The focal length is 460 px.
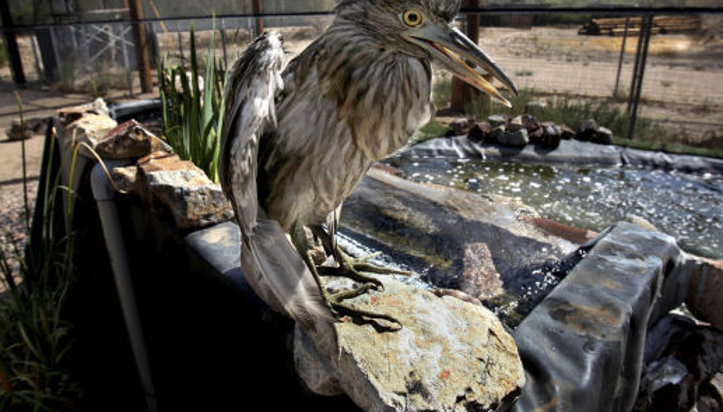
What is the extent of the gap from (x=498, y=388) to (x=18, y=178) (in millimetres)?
6052

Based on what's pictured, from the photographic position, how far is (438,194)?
3.16 m

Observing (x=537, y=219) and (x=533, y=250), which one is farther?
(x=537, y=219)

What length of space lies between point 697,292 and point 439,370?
5.97 feet

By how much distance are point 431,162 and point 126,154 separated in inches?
133

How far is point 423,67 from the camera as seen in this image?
1173 millimetres

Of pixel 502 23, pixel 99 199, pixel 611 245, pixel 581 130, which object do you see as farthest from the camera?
pixel 502 23

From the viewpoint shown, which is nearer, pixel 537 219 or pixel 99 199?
pixel 99 199

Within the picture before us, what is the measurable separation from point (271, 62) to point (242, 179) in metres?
0.29

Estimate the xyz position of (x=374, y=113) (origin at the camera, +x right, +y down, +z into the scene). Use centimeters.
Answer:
(3, -23, 114)

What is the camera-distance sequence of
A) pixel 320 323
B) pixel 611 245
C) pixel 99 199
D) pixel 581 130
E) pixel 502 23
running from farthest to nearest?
pixel 502 23, pixel 581 130, pixel 99 199, pixel 611 245, pixel 320 323

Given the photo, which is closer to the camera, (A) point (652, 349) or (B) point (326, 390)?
(B) point (326, 390)

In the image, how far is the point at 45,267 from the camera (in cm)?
208

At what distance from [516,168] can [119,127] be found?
3806mm

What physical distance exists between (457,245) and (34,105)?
1026 centimetres

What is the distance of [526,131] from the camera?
518cm

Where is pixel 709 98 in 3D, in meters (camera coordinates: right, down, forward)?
(6.90, -2.13, 8.76)

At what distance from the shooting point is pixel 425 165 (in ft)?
16.4

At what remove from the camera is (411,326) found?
4.02 feet

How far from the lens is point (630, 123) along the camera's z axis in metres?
6.08

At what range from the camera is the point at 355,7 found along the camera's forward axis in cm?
113

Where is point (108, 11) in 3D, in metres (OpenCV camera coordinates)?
(-5.84, -4.50, 10.87)

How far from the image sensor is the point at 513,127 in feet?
17.3
